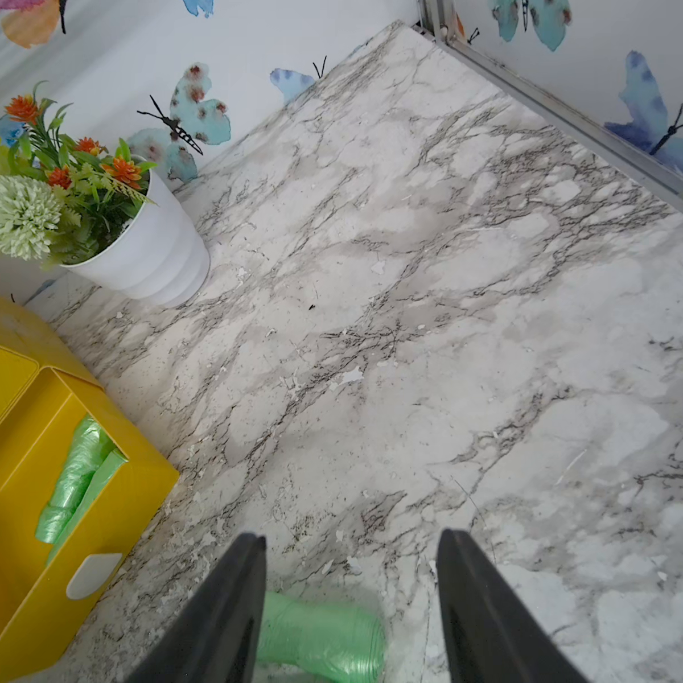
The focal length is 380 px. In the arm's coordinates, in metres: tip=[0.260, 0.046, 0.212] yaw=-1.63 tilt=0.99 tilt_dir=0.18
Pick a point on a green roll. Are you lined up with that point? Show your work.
Green roll: at (324, 642)
Where the gripper would land if it went straight down: (442, 556)
Error right in the image ≈ -0.075 m
Error up in the image ≈ -0.047 m
Image right, in the arm's axes = (cos(yaw), sin(yaw)) = (cos(-1.63), sin(-1.63)) = (-0.059, -0.998)
Image up, in the arm's axes = (-sin(yaw), cos(yaw)) = (0.998, -0.059)
Move = error right × image right + error up × image up = -0.075 × (-0.059, -0.998) + (-0.047) × (0.998, -0.059) = (-0.042, 0.078) m
New position = tip + move = (0.260, 0.046) + (-0.042, 0.078) = (0.218, 0.124) m
Length of the move = √((-0.042)² + 0.078²) = 0.089 m
Lined up (within 0.02 m)? 0.089 ≥ 0.02, so no
